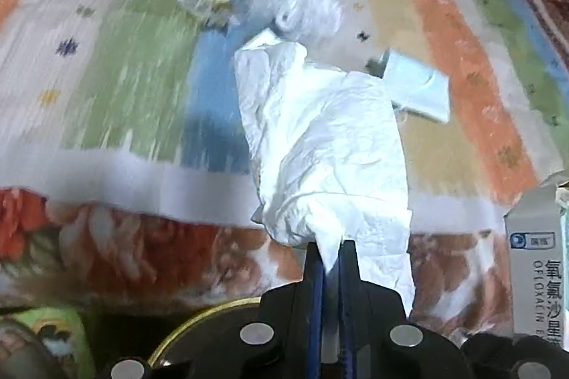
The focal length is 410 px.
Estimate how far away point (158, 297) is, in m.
0.293
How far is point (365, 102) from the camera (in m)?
0.157
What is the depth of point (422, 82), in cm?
46.4
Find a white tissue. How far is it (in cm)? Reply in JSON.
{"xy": [321, 129], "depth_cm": 14.8}
